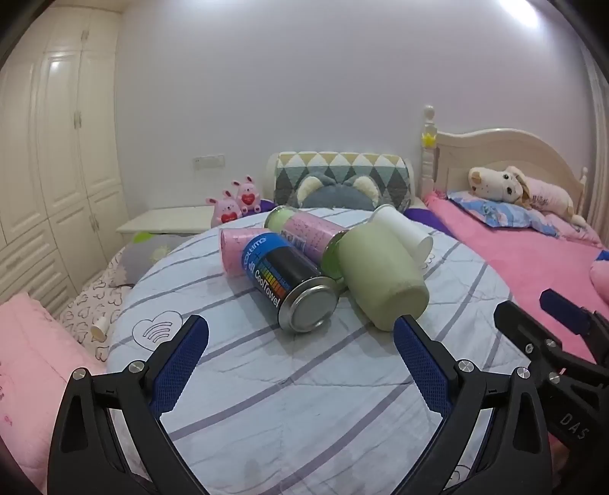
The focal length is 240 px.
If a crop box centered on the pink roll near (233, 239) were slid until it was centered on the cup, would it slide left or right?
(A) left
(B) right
B
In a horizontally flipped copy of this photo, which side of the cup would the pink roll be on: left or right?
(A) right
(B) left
A
